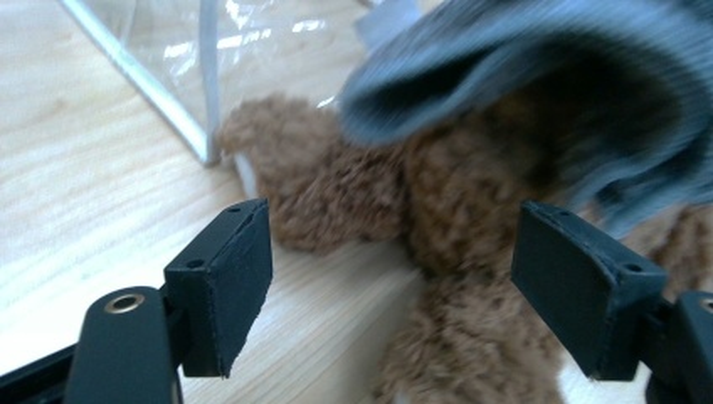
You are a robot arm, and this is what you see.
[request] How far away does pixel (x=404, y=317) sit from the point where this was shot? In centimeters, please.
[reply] Pixel (x=404, y=317) appears at a camera distance of 19.2 cm.
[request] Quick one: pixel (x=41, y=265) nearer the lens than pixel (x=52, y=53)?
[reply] Yes.
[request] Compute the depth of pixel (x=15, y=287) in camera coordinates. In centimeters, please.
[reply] Measured from the camera, pixel (x=15, y=287) is 15.6 cm away.
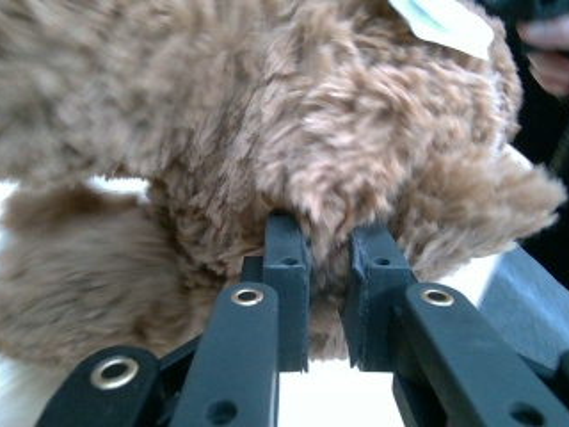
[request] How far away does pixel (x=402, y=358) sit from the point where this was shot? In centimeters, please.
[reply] Pixel (x=402, y=358) appears at a camera distance of 7.8 cm.
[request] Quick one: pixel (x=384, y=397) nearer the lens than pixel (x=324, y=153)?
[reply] No.
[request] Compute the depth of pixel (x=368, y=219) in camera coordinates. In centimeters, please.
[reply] Measured from the camera, pixel (x=368, y=219) is 10.7 cm away.
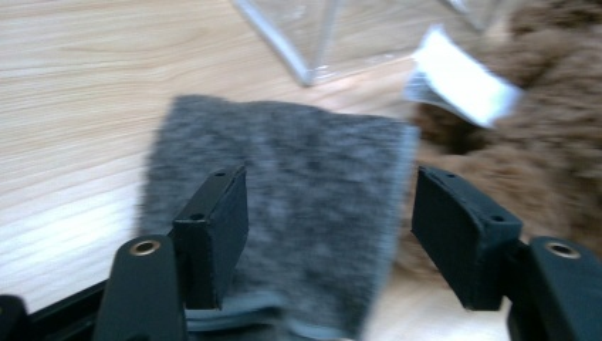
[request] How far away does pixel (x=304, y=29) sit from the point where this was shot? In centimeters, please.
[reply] Pixel (x=304, y=29) appears at a camera distance of 27.9 cm.
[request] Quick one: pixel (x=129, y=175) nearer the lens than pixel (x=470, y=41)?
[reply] Yes.
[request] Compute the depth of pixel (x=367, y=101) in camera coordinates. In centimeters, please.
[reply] Measured from the camera, pixel (x=367, y=101) is 24.8 cm away.
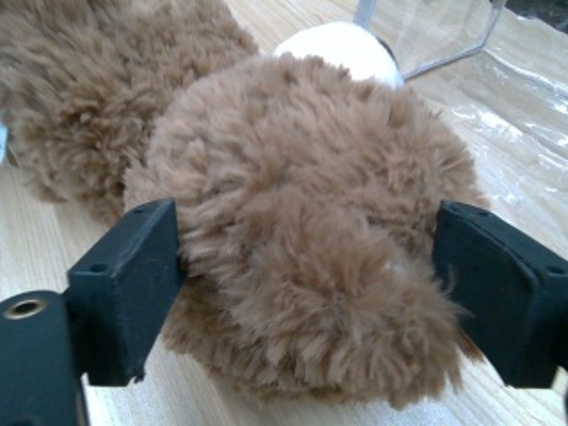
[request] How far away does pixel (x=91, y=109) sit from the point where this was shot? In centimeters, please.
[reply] Pixel (x=91, y=109) appears at a camera distance of 16.5 cm.
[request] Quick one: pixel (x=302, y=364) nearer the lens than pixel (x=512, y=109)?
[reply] Yes.
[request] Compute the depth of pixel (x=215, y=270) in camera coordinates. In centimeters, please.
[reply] Measured from the camera, pixel (x=215, y=270) is 9.3 cm away.
